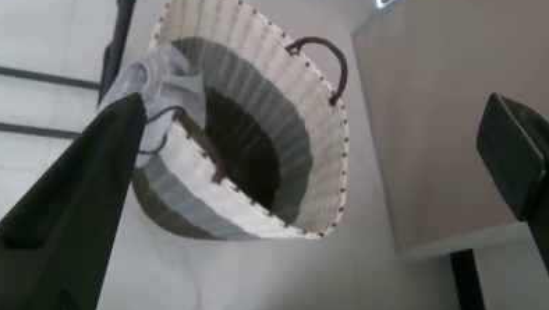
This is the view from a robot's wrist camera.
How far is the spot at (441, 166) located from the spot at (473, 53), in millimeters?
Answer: 323 millimeters
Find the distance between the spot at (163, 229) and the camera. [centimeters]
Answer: 111.6 centimeters
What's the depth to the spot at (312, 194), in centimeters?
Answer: 93.0 centimeters
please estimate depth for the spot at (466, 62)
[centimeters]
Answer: 122.5 centimeters
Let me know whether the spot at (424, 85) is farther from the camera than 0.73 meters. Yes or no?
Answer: yes
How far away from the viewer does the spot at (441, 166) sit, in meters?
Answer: 1.265 meters
